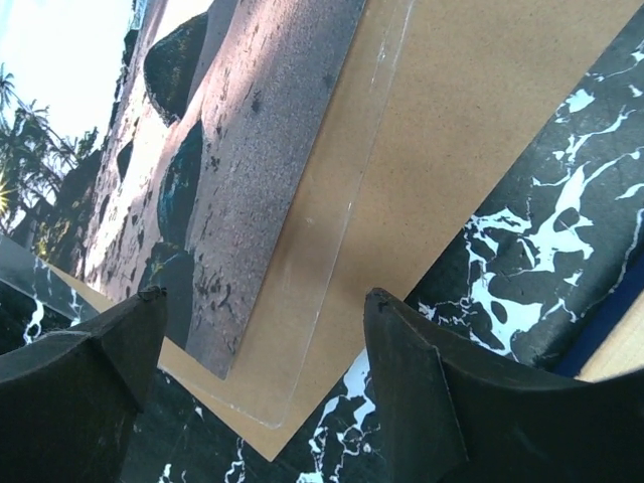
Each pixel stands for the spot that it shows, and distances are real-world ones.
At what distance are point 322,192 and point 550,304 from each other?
0.100 meters

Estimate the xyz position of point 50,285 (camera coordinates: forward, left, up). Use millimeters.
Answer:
(261, 172, -28)

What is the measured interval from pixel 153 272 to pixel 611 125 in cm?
21.0

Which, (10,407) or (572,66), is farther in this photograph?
(572,66)

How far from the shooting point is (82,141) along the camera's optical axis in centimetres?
22.3

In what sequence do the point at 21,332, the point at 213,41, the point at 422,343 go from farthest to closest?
1. the point at 21,332
2. the point at 213,41
3. the point at 422,343

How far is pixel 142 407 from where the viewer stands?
121mm

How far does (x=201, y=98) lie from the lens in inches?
7.72

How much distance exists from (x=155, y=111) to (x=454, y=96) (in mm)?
136

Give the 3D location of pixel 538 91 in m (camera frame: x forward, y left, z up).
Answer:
(0.157, -0.074, 0.052)

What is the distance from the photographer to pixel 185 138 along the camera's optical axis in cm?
20.4

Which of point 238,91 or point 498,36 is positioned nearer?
point 498,36

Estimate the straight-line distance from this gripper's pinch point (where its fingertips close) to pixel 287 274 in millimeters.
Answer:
56

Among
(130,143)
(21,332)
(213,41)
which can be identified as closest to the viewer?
(213,41)

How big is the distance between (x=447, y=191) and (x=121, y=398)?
0.134m

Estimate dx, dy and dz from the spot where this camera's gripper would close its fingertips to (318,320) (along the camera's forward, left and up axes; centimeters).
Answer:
(5.6, -1.9, -1.8)

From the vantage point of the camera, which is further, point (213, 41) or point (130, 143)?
point (130, 143)

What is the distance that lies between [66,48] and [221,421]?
8.49 inches

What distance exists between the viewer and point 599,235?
0.164m

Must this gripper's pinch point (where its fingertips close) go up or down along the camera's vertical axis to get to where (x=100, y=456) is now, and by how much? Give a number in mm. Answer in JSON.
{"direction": "down", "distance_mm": 28}

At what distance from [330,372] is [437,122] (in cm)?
12.1

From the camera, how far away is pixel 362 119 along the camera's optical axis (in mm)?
177

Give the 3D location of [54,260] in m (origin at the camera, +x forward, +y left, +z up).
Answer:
(0.251, 0.163, -0.011)

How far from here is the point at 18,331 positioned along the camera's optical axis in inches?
11.15

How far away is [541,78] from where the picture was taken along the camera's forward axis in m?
0.156

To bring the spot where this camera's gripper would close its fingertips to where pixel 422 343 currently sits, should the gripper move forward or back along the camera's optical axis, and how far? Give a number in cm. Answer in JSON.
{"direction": "back", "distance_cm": 5.4}

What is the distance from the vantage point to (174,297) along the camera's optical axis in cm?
22.8
